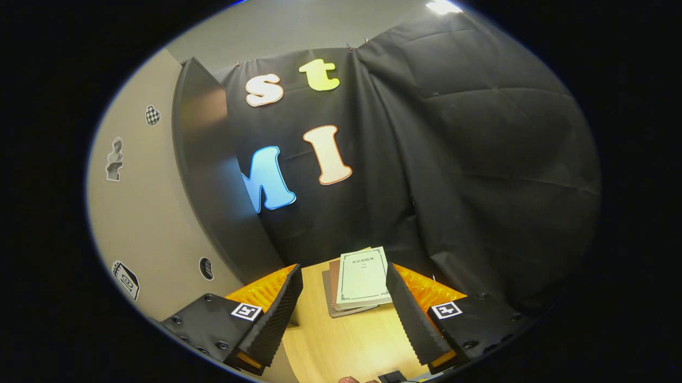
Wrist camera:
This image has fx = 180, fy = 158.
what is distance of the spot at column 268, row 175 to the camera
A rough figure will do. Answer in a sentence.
The distance between the camera and the spot at column 268, row 175 comes out to 720 millimetres.

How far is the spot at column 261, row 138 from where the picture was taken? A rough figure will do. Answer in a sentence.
Relative to the camera, the spot at column 261, row 138 sits at a depth of 703 millimetres.

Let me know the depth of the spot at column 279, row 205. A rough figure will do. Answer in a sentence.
Seen from the camera, the spot at column 279, row 205 lies at a depth of 743 millimetres.

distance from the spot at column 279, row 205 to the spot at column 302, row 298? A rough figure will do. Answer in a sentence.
Going straight from the spot at column 279, row 205 to the spot at column 302, row 298 covers 462 millimetres.

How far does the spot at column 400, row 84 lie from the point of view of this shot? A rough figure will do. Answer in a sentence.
The z-distance from the camera to the spot at column 400, row 84 is 634 millimetres.

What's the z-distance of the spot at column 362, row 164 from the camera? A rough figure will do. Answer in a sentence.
In camera coordinates, the spot at column 362, row 164 has a depth of 830 millimetres.

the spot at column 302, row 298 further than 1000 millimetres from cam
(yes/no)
no

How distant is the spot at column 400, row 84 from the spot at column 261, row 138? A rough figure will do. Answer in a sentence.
The spot at column 261, row 138 and the spot at column 400, row 84 sit about 707 millimetres from each other.

